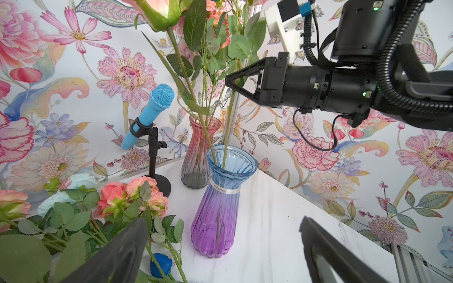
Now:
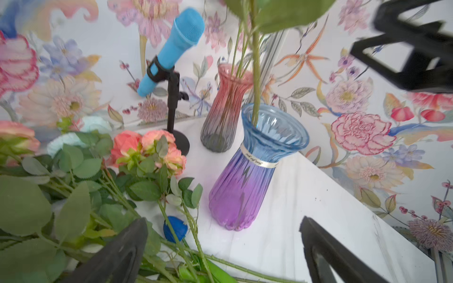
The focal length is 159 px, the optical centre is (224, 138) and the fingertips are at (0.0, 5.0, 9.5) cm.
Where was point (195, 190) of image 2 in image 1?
[177, 225]
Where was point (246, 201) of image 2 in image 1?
[220, 226]
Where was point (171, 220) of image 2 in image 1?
[157, 256]
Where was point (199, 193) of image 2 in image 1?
[181, 228]
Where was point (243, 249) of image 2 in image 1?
[224, 274]
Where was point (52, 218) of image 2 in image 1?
[50, 269]
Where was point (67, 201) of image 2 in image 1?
[63, 251]
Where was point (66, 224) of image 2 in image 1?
[63, 272]
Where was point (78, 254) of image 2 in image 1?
out of view
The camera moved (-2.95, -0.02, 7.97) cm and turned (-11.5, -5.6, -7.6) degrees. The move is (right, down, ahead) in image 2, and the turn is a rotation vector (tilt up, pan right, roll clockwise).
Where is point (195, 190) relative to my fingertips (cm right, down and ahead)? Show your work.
In image 1: (177, 225)
Lens distortion: small
Without the rotation = (177, 225) rotated by (11.5, 5.6, 7.6) degrees = (189, 181)
Disparity in y = 181 − 190 = -9 px, too small to triangulate
Estimated depth ≈ 29.4 cm
Right of the camera ≈ -5.3 cm
Down from the camera ≈ 9.1 cm
Offset = (right, down, depth) − fingertips = (-5.3, 9.1, 29.4) − (0.0, 5.0, 9.5) = (-5.3, 4.1, 19.9) cm
Would closing now pinch that exact spot? no
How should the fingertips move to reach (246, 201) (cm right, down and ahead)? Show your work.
In image 1: (220, 226)
Lens distortion: small
Without the rotation = (220, 226) rotated by (11.5, 5.6, 7.6) degrees = (227, 188)
Disparity in x = 227 − 246 = -19 px
Pixels from centre = 227 − 224 = 3 px
Depth = (focal length × move right − pixels from centre × move ahead) / disparity = (159 × (-2.95) − 3 × 7.97) / (-19) = (-469.05 − 23.91) / (-19) = -492.96 / (-19) = 25.9 cm
Right of the camera ≈ 3.6 cm
Down from the camera ≈ 9.7 cm
Offset = (right, down, depth) − fingertips = (3.6, 9.7, 25.9) − (0.0, 5.0, 9.5) = (3.6, 4.7, 16.4) cm
Would closing now pinch that exact spot? no
